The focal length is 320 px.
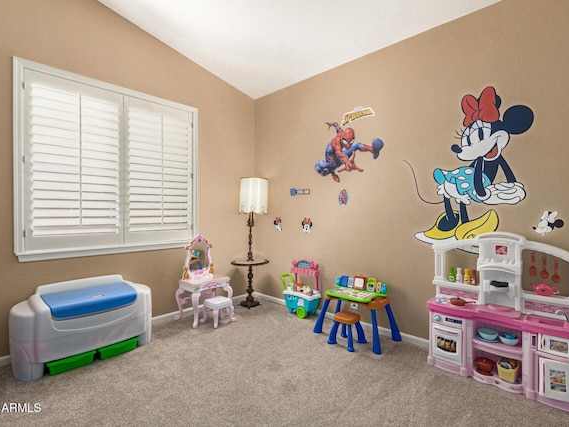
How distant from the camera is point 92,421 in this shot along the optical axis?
1802mm

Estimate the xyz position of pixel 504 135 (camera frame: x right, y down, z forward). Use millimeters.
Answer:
(1636, -580, 2333)

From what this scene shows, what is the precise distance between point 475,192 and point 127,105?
3.23 m

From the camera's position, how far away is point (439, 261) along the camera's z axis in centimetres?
250

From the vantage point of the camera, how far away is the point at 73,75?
2.80 meters

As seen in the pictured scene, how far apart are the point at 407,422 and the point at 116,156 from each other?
3.13 m

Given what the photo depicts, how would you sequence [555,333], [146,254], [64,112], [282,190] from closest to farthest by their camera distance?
1. [555,333]
2. [64,112]
3. [146,254]
4. [282,190]

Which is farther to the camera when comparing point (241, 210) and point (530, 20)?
point (241, 210)

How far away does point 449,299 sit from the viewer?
244 cm

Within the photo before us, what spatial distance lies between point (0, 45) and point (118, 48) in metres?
0.90

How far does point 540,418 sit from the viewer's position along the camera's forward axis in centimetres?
178

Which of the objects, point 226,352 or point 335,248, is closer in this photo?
point 226,352

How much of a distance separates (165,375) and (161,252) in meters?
1.42

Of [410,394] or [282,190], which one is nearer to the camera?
[410,394]

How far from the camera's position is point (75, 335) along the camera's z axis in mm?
2407

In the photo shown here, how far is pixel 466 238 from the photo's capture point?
2.49 metres

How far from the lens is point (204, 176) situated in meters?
3.75

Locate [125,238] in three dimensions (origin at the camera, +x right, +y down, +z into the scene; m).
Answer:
(-1.55, 0.24, 3.14)

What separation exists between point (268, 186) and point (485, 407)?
3029mm

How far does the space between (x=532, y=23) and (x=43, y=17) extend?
12.4 feet

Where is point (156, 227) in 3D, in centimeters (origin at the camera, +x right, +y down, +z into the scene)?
(-134, 15, 336)

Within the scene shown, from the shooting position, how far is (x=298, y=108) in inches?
146

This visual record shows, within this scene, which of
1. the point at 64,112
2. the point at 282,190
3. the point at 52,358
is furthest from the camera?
the point at 282,190
